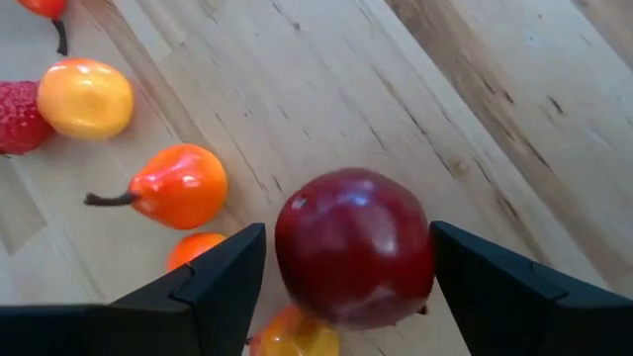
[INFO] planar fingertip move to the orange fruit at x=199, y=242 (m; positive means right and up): -0.057, -0.009
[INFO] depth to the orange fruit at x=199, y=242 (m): 0.120
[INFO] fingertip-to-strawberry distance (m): 0.144
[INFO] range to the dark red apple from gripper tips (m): 0.027
